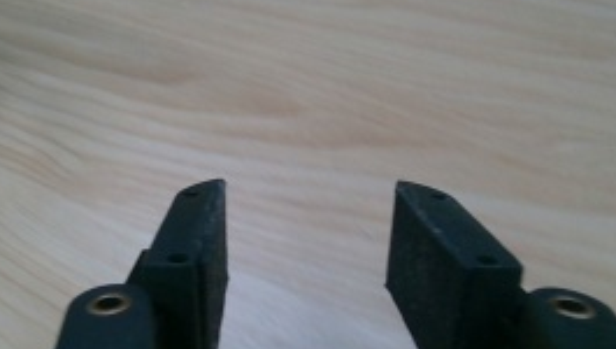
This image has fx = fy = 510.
(1) Out of the surface at <345, 38> and the surface at <456, 112>, which one is the farther away?
A: the surface at <345, 38> B: the surface at <456, 112>
Solution: A
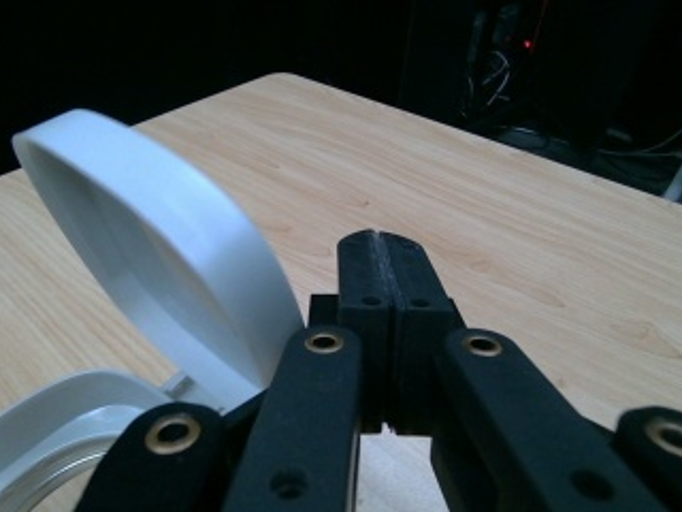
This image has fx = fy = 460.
(2) Out of the surface at <555, 212> and the surface at <288, 54>, which one is the farther away?
A: the surface at <288, 54> B: the surface at <555, 212>
Solution: A
